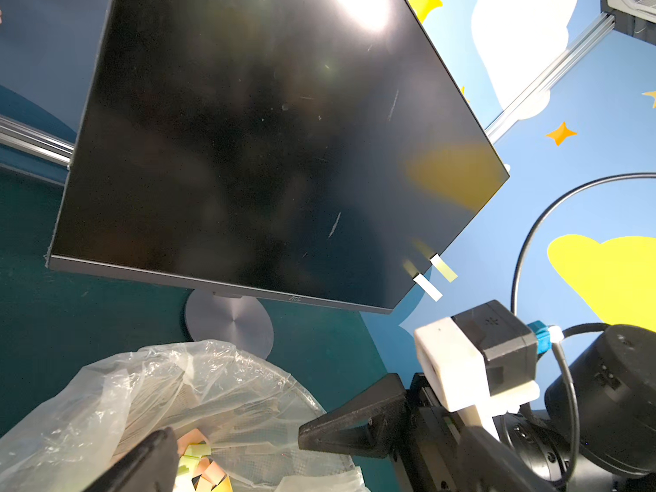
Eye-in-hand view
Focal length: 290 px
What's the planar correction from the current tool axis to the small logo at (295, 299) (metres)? 0.039 m left and 0.177 m down
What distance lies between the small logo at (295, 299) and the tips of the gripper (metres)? about 0.391 m
